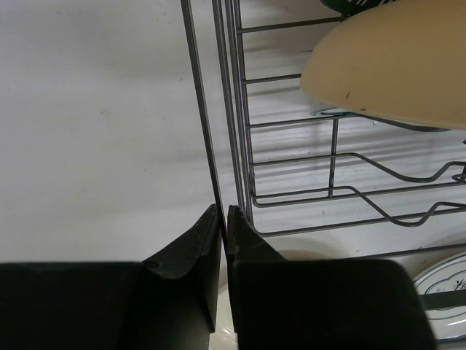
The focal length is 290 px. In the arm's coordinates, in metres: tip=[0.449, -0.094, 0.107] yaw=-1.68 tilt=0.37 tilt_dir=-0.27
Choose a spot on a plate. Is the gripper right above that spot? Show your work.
Plate: at (445, 276)
Spot straight below the gripper: (220, 142)
Offset right in the image ~ 0.250 m
Offset up in the image ~ -0.171 m
Image right, in the arm's axes = (cos(yaw), sin(yaw)) = (cos(-1.68), sin(-1.68)) = (-0.109, -0.994)
Image up, in the arm's axes = (-sin(yaw), cos(yaw)) = (0.994, -0.109)
Move = offset right * image right + offset up * image up = 0.250 * (-0.109, -0.994) + (-0.171) * (0.994, -0.109) = (-0.197, -0.230) m
New position = tip + move = (0.449, -0.094) + (-0.197, -0.230) = (0.252, -0.324) m
Length of the move = sqrt((-0.197)**2 + (-0.230)**2) = 0.303 m
Lined up (within 0.02 m)? 0.303 >= 0.02, so no
